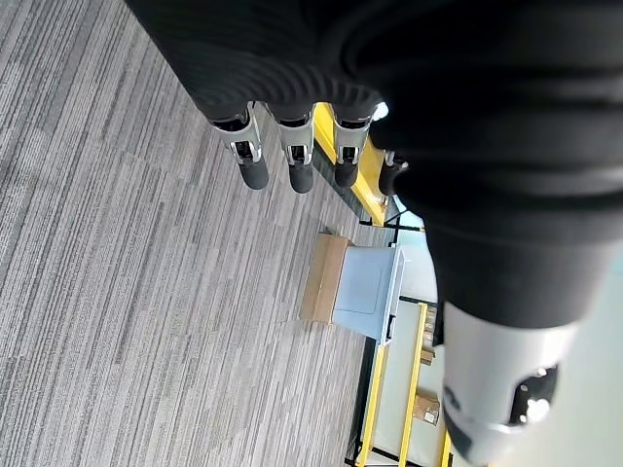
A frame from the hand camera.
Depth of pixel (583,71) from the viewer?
4.1 centimetres

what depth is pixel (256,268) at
100.1 centimetres

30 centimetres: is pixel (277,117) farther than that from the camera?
No

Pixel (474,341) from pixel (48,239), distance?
64.9 centimetres

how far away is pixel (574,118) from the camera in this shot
4.4 centimetres

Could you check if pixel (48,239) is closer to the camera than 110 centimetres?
Yes

